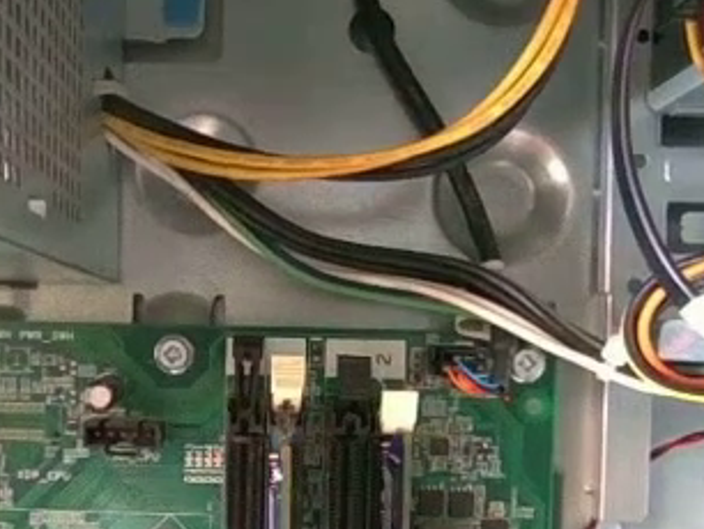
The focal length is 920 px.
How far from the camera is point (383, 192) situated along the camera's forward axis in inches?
7.94

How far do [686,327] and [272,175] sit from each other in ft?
0.254

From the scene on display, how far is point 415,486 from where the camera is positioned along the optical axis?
18.8 cm

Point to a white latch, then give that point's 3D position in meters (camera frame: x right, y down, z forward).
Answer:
(286,369), at (-0.012, 0.020, 0.170)

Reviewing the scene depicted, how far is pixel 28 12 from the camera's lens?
0.125 m

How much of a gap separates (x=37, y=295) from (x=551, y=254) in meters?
0.111

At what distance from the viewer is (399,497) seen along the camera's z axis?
0.161 metres

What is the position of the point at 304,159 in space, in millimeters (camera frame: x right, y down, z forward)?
(-9, -19, 167)

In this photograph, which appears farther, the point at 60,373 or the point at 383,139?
the point at 383,139

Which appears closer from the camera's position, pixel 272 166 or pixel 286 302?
pixel 272 166

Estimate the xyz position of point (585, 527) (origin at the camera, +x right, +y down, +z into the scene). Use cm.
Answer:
(5.0, 5.7, 19.9)

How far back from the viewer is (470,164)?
0.206 meters

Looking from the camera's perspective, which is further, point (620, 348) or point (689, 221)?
point (689, 221)

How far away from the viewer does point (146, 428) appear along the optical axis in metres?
0.181

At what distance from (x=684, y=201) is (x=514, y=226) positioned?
0.112 ft

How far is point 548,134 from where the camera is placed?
8.18 inches

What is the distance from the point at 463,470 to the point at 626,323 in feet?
0.147

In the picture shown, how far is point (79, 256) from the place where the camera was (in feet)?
0.512
